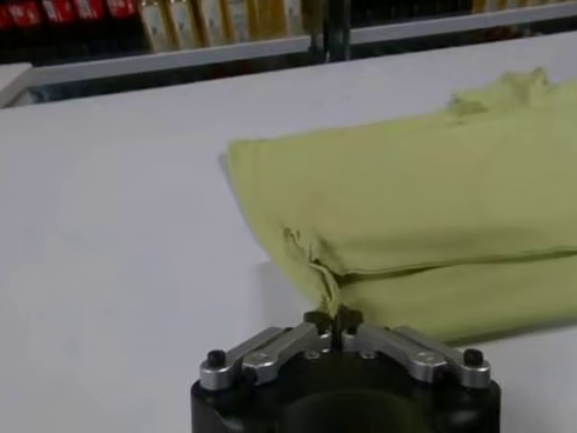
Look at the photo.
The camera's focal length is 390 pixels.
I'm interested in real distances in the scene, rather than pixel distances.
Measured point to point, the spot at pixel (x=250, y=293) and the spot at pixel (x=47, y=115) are 45.9 cm apart.
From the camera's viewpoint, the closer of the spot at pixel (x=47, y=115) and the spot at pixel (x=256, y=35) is the spot at pixel (x=47, y=115).
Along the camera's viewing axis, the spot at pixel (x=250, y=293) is 26.1 cm out.
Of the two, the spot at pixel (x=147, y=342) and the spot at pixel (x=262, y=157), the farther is the spot at pixel (x=262, y=157).
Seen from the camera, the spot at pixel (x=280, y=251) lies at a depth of 28.8 cm.
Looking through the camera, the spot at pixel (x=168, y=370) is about 22.0 cm away.
